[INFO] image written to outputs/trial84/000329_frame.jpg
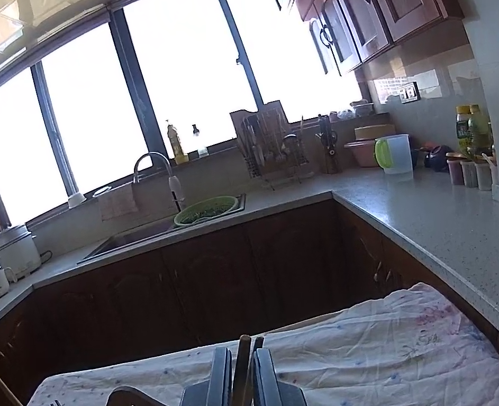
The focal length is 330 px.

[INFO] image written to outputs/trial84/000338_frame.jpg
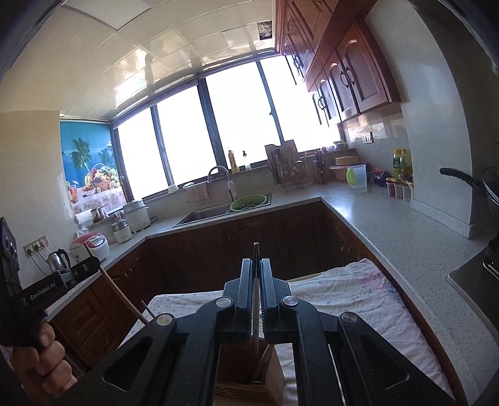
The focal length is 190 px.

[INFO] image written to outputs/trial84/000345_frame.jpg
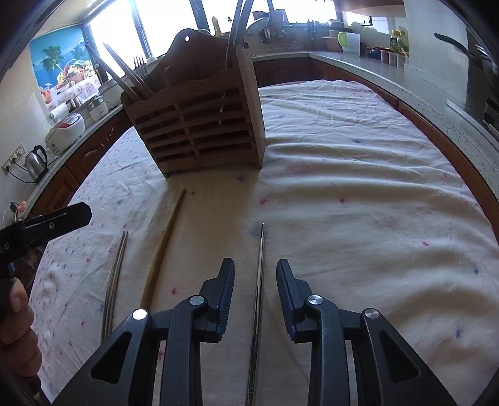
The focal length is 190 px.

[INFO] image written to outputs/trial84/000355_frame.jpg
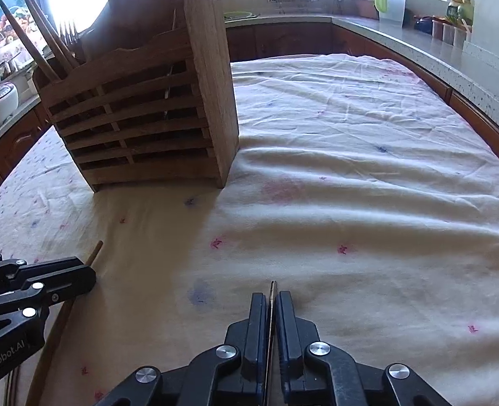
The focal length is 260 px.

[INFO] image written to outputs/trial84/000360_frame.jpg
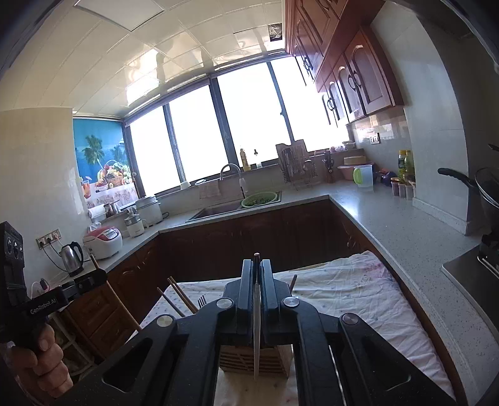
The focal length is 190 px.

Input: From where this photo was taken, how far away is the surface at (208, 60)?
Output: about 62.7 in
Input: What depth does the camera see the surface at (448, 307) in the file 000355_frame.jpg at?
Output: about 3.9 in
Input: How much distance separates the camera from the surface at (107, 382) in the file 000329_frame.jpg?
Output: about 18.2 in
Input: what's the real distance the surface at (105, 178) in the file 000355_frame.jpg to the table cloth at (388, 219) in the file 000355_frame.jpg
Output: about 9.0 in
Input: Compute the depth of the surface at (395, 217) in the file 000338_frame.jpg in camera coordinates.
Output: about 24.1 in
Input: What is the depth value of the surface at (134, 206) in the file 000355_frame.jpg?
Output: about 7.5 in
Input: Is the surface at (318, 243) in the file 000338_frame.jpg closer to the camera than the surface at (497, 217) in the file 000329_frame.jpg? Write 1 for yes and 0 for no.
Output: 0
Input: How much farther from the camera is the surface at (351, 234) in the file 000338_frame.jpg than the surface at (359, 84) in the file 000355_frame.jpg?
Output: 16.3 in
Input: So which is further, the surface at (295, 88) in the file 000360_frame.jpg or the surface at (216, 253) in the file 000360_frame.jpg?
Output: the surface at (295, 88) in the file 000360_frame.jpg
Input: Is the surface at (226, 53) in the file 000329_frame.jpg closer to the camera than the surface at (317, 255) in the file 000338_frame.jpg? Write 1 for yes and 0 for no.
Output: 0
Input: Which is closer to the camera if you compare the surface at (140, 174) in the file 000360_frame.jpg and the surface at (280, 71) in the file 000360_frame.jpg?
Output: the surface at (280, 71) in the file 000360_frame.jpg
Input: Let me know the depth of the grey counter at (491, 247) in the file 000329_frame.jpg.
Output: about 17.5 in
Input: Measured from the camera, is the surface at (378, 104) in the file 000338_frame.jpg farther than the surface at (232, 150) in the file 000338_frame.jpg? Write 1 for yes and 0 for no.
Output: 0
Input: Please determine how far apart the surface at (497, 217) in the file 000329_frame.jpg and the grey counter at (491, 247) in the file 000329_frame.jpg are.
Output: about 6.4 in
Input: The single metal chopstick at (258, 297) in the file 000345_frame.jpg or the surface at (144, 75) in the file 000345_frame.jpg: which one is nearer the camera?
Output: the single metal chopstick at (258, 297) in the file 000345_frame.jpg
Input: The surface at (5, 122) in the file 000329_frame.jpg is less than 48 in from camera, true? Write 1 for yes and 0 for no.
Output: 0
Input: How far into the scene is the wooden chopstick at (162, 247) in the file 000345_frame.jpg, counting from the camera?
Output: about 6.6 in
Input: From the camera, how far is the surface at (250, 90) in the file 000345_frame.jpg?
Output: about 6.4 in
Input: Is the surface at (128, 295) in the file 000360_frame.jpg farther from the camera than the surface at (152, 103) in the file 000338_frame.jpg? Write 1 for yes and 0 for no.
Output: 0
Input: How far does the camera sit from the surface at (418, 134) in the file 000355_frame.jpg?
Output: about 8.5 in
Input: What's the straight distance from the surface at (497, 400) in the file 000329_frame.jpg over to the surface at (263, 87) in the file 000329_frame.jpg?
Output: about 74.0 in
